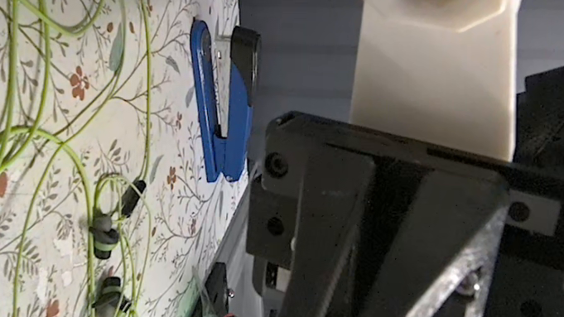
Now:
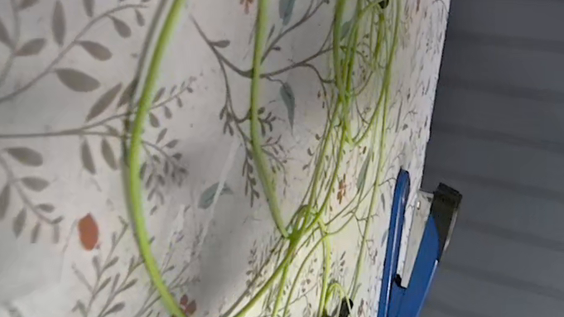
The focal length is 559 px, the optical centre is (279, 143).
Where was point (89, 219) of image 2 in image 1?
out of view
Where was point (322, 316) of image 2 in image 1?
[94, 217]
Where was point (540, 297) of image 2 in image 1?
hidden
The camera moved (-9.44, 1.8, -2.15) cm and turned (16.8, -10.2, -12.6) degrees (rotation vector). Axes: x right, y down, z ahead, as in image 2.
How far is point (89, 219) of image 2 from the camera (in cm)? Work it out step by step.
In image 1: out of view, so can't triangulate
Depth by eye ≈ 13.3 cm
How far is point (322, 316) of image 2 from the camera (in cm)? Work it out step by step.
In image 1: (94, 217)
Lens distortion: small, but non-square pixels can throw off triangulation
Depth by eye ≈ 34.3 cm
